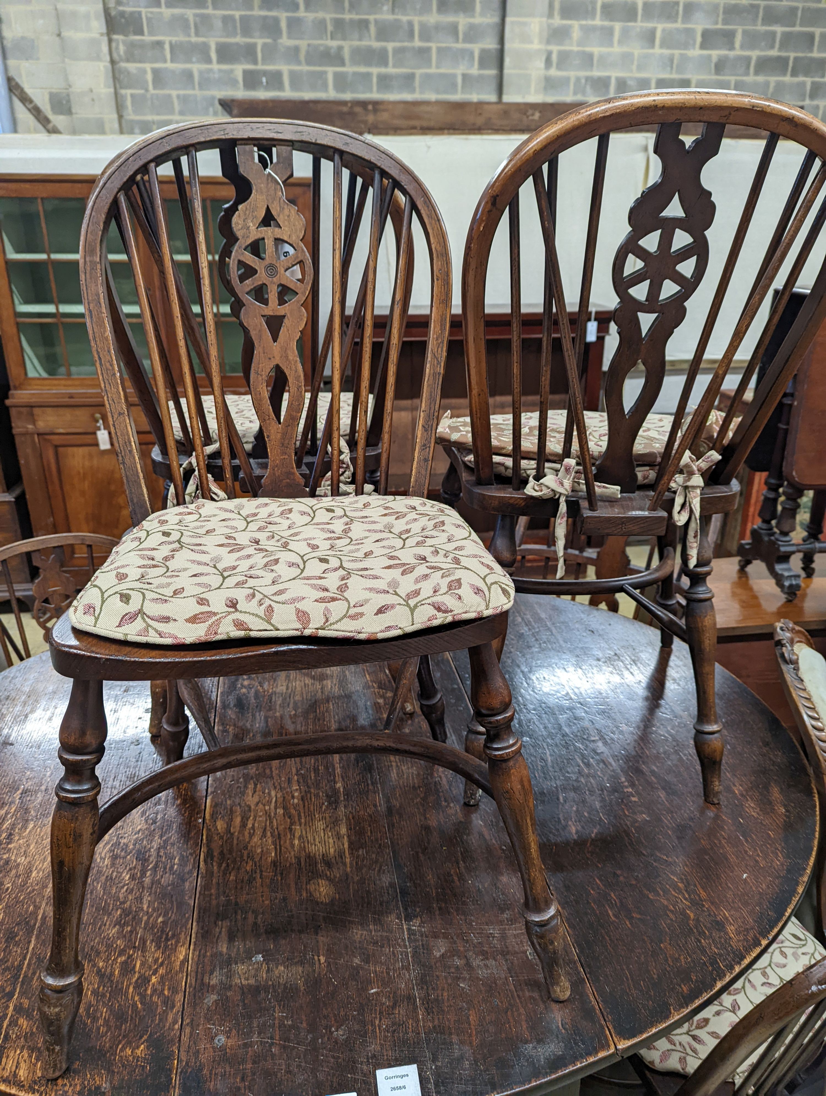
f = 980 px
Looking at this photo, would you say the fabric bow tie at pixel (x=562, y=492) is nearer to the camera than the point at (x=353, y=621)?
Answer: No
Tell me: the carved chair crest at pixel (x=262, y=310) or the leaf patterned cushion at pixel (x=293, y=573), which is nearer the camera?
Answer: leaf patterned cushion
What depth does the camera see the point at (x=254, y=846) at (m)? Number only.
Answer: 1.058
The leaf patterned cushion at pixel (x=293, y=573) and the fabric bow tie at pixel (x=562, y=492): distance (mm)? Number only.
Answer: 356
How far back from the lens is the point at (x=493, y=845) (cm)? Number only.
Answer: 106.4
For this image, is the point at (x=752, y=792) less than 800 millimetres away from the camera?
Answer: No
